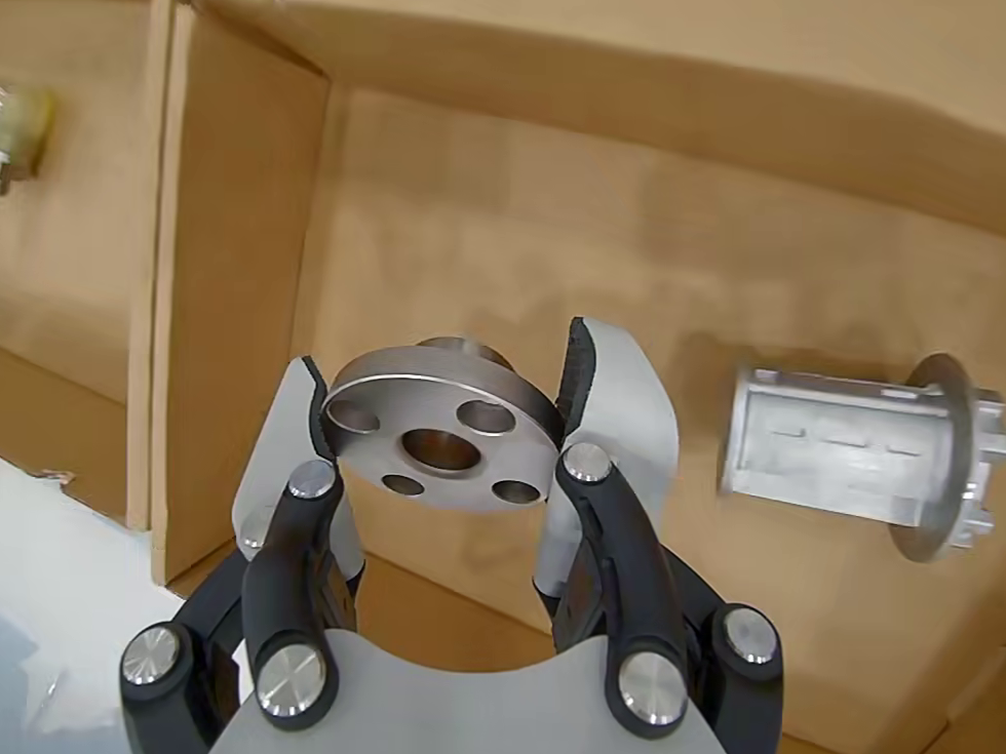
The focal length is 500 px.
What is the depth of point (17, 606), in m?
0.349
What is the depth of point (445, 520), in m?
0.221
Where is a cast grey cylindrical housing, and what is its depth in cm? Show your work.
Pixel: (862, 458)
Endpoints: (733, 400), (990, 475)
Span in pixels = √((990 − 733)² + (475 − 400)²) = 268 px
Real span ≈ 6.5 cm
Distance from the camera = focal length × real span ÷ span in pixels = 500 × 6.5 ÷ 268 = 12.1 cm
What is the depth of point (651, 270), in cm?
18.1
